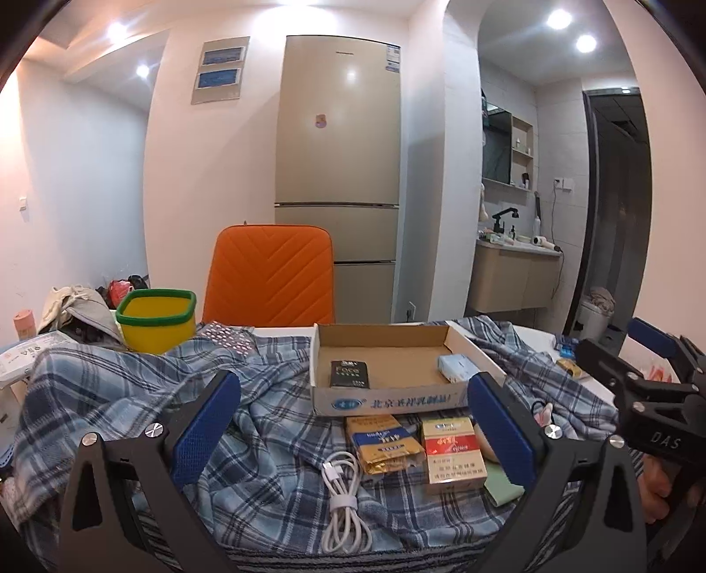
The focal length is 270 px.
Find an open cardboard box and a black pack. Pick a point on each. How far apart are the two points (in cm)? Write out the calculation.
Open cardboard box: at (399, 399), depth ≈ 27.8 cm
Black pack: at (349, 373), depth ≈ 32.7 cm
Difference in the image plane ≈ 5.8 cm
Depth difference = 32.7 − 27.8 = 4.9 cm
Straight-line distance = √(difference in the image plane² + depth difference²) = √(5.8² + 4.9²) = 7.6 cm
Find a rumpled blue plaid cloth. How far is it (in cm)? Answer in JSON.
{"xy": [274, 397], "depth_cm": 32.6}
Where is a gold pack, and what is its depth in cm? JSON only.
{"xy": [384, 443], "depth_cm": 22.5}
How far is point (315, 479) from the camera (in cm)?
20.9
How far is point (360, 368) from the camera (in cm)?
34.6
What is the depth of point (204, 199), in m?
1.37
